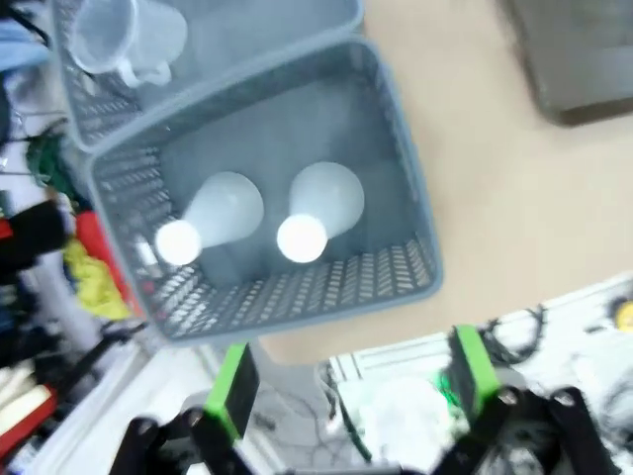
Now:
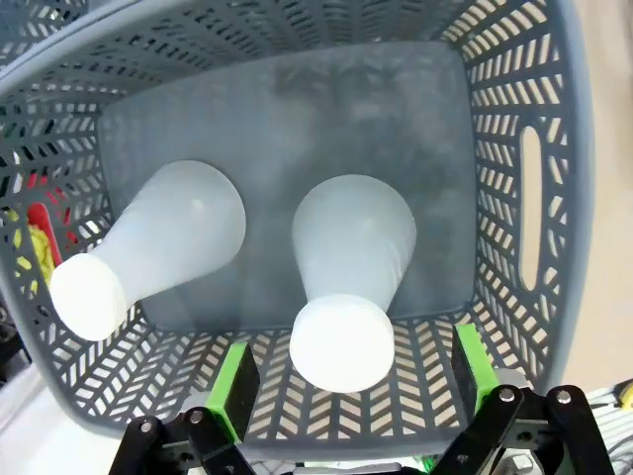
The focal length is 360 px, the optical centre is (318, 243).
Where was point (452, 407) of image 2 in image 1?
[391, 285]
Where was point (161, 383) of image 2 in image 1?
[222, 310]
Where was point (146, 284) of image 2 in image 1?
[210, 235]
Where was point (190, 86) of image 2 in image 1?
[215, 127]
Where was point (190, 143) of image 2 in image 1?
[221, 161]
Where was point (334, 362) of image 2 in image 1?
[299, 245]
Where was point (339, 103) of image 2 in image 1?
[303, 122]
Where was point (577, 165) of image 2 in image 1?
[402, 130]
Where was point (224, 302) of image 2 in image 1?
[257, 257]
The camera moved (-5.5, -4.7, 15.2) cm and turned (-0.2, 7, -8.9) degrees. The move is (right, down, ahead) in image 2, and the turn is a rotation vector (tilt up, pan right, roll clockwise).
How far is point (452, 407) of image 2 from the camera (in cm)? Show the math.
Match in image 1: (391, 285)
Lens distortion: too large to triangulate
Estimated depth ≈ 17.8 cm
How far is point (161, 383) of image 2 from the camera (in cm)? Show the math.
Match in image 1: (222, 310)
Lens distortion: too large to triangulate
Estimated depth ≈ 23.0 cm
